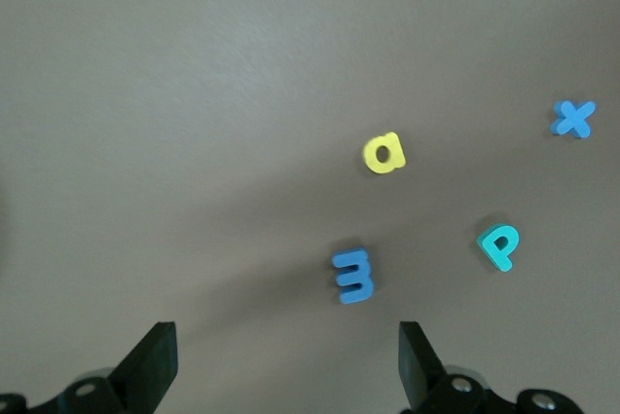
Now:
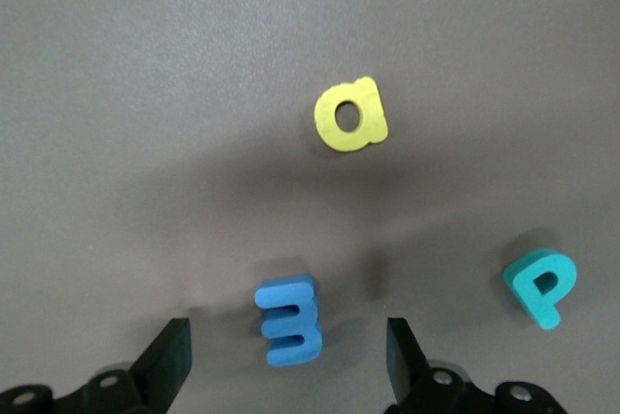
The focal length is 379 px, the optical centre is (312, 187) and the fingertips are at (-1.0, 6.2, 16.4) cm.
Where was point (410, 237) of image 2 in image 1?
[420, 221]
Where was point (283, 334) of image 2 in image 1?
[350, 283]
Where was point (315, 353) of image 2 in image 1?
[369, 293]
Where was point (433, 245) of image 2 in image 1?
[434, 225]
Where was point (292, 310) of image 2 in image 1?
[355, 267]
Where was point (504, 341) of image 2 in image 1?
[480, 281]
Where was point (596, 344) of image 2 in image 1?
[535, 279]
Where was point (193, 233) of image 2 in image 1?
[292, 224]
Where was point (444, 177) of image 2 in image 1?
[438, 185]
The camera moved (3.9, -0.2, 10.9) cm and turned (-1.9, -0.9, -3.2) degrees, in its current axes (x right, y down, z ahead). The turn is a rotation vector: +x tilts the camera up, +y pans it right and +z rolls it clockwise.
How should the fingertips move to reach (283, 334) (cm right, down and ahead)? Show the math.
Match in image 1: (350, 283)
Lens distortion: small
Corrected for the turn = (350, 283) rotated by (1.9, 0.9, 3.2) degrees = (351, 272)
Shift in x = 351 - 283 = 68 px
Pixels from centre = 351 - 312 = 39 px
Depth = (focal length * move right - pixels from centre * move ahead) / shift = (379 * 3.9 - 39 * 10.9) / 68 = (1478.1 - 425.1) / 68 = 1053 / 68 = 15.5 cm
Right of the camera = (x - centre x) * depth / focal length = (283 - 312) * 15.5 / 379 = -1.2 cm
Down from the camera = (y - centre y) * depth / focal length = (334 - 187) * 15.5 / 379 = 6.0 cm
Offset = (right, down, depth) - fingertips = (-1.2, 6.0, 15.5) - (-1.0, 6.2, 16.4) = (-0.2, -0.2, -0.9) cm
If I closed now, would that point be between the fingertips? yes
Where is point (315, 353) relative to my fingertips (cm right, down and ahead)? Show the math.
Match in image 1: (369, 293)
Lens distortion: small
Corrected for the turn = (369, 293) rotated by (1.9, 0.9, 3.2) degrees = (369, 283)
Shift in y = 283 - 353 = -70 px
Pixels from centre = 283 - 187 = 96 px
Depth = (focal length * move down - pixels from centre * move ahead) / shift = (379 * (-0.2) - 96 * 10.9) / (-70) = (-75.8 - 1046.4) / (-70) = -1122.2 / (-70) = 16.0 cm
Right of the camera = (x - centre x) * depth / focal length = (315 - 312) * 16.0 / 379 = 0.1 cm
Down from the camera = (y - centre y) * depth / focal length = (353 - 187) * 16.0 / 379 = 7.0 cm
Offset = (right, down, depth) - fingertips = (0.1, 7.0, 16.0) - (-1.0, 6.2, 16.4) = (1.1, 0.8, -0.4) cm
If I closed now, would that point be between the fingertips? yes
